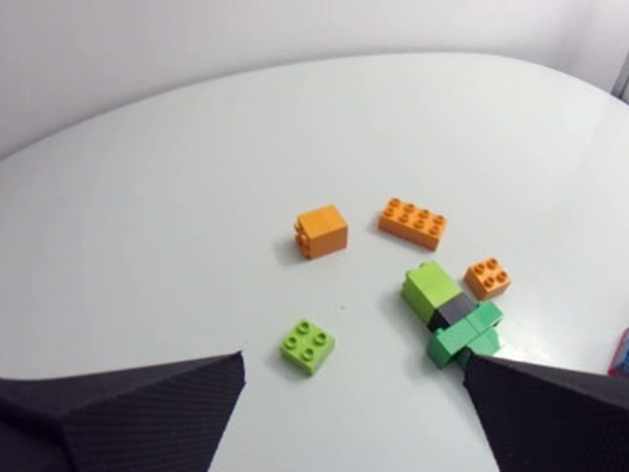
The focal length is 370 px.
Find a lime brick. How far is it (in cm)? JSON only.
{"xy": [307, 345], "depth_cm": 27.4}
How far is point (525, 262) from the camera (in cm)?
36.2
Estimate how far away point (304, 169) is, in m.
0.427
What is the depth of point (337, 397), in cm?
27.0
